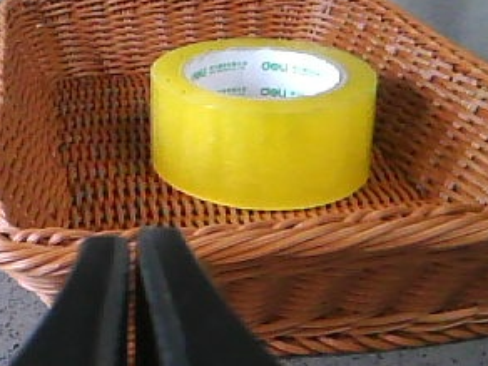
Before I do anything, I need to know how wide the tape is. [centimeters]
It's about 10 cm across.
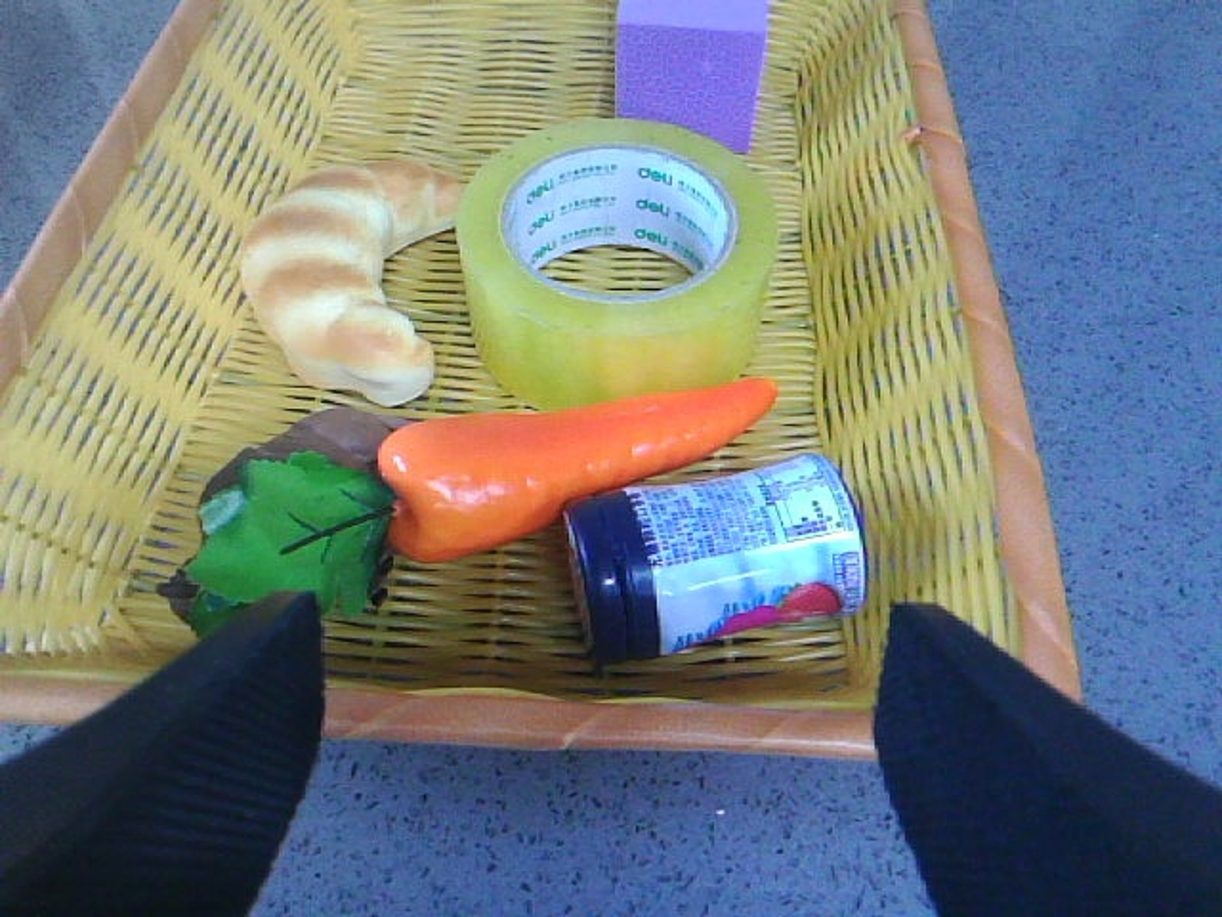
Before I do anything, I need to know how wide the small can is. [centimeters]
It's about 4 cm across.
